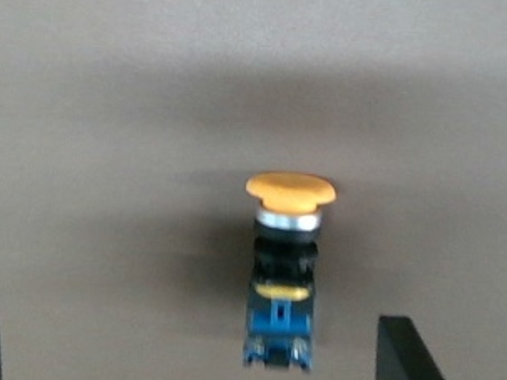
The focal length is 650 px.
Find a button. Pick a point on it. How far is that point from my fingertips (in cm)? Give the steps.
Where the fingertips would meet: pixel (194, 332), depth ≈ 16.4 cm
Button: pixel (286, 277), depth ≈ 27.1 cm
Forward = object depth − fingertip depth = 27.1 − 16.4 = 10.7 cm
Right of the fingertips ≈ 3.2 cm
Down from the fingertips ≈ 1.6 cm
Distance = √(forward² + right² + down²) = √(10.7² + 3.2² + 1.6²) = 11.3 cm
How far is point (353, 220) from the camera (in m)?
0.303
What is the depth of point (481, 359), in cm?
30.4
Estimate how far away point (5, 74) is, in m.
0.309
